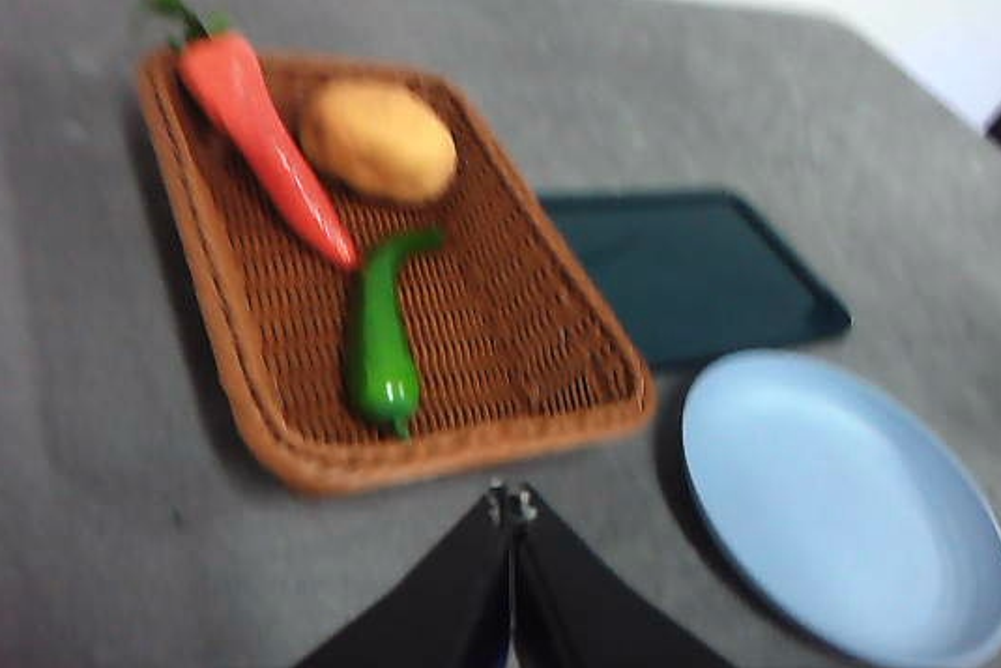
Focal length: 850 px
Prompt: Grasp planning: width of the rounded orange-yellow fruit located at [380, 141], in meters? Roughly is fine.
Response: 0.09 m

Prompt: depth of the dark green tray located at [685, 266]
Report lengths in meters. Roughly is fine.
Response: 0.59 m

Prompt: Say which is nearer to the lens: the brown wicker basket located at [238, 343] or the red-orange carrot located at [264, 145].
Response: the brown wicker basket

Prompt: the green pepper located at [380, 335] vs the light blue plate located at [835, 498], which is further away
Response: the light blue plate

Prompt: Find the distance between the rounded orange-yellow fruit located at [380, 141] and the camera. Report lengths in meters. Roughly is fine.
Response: 0.46 m

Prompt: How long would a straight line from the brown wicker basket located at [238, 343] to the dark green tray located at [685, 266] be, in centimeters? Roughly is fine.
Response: 34 cm

